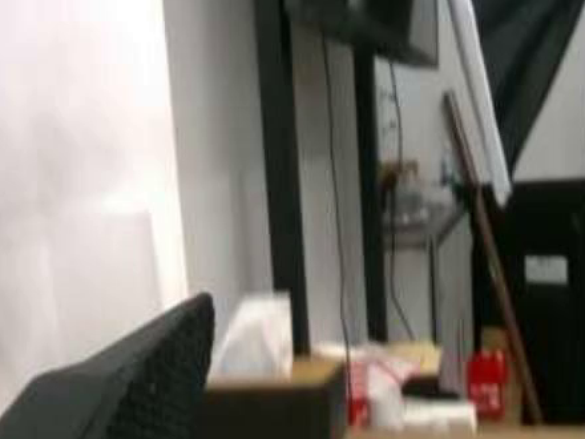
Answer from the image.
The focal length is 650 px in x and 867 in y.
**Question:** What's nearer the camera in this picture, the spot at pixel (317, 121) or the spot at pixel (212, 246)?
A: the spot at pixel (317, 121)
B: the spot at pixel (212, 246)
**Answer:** B

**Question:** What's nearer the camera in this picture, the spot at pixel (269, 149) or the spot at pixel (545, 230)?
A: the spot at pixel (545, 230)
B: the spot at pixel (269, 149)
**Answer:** B

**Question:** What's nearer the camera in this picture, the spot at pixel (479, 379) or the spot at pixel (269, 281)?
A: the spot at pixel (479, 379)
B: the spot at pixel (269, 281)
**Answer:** B

